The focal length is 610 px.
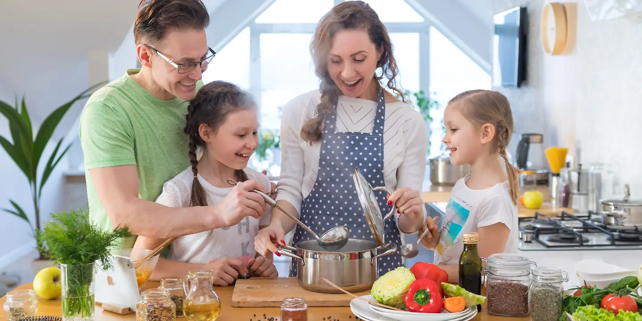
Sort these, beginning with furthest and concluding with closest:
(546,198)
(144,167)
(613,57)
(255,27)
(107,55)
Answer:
(255,27), (107,55), (546,198), (613,57), (144,167)

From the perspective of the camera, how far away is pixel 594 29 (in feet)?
9.71

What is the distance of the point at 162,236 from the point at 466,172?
2.43 metres

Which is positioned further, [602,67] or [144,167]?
[602,67]

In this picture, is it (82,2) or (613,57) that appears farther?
(82,2)

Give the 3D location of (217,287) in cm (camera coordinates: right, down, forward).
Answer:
(-25, 31, 148)

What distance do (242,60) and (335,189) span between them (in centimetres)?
367

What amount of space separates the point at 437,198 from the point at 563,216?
74cm

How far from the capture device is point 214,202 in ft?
5.62

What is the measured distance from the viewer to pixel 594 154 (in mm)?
3010

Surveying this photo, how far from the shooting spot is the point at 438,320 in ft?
3.72

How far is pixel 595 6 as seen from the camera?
251 cm

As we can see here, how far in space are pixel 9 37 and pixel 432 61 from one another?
347 cm

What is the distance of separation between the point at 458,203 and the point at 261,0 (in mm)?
3813

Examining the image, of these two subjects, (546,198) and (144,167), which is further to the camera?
(546,198)

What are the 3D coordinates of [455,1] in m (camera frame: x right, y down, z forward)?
(1.15, -1.36, 5.20)

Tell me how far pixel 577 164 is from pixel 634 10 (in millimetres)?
1172

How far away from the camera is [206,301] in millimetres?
1179

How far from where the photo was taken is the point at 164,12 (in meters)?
1.50

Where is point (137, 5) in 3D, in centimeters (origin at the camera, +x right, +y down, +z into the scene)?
(-106, -90, 352)

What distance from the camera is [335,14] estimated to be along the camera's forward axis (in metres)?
1.70

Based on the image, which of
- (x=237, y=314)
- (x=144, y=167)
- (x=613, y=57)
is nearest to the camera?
(x=237, y=314)

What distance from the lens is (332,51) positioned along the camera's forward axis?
1.68m
